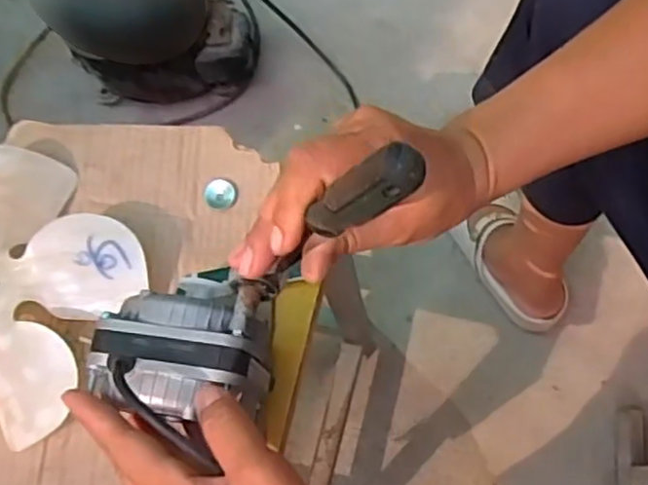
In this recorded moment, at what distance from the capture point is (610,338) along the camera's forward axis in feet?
2.700

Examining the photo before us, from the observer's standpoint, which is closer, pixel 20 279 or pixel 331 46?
pixel 20 279

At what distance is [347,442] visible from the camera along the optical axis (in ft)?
2.711

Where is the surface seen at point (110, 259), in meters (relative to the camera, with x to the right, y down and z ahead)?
(-0.128, 0.012, 0.435)

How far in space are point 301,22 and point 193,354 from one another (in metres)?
0.771

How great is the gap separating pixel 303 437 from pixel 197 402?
0.522 metres

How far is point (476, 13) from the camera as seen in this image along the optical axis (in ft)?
3.291

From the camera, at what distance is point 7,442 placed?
0.421 metres

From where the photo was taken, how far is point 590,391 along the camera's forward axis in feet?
2.639

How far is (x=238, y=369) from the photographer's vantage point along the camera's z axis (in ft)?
1.141

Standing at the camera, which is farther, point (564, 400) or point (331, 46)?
point (331, 46)

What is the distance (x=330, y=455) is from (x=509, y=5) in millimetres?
688

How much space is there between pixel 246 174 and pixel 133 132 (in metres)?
0.084

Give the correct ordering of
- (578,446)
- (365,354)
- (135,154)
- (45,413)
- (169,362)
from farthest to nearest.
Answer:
(365,354), (578,446), (135,154), (45,413), (169,362)

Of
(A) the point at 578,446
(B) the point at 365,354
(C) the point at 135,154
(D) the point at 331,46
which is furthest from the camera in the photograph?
(D) the point at 331,46

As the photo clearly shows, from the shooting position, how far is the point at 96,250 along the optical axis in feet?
1.429

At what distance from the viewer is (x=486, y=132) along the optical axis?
0.369m

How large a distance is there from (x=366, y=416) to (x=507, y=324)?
212 mm

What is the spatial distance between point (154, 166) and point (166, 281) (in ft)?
0.268

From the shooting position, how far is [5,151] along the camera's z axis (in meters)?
0.468

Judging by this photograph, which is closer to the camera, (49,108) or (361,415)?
(361,415)

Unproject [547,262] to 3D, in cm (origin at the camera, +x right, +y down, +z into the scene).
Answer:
(24.2, 2.2, 71.0)

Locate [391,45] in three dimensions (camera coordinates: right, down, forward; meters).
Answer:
(0.101, -0.281, 1.004)
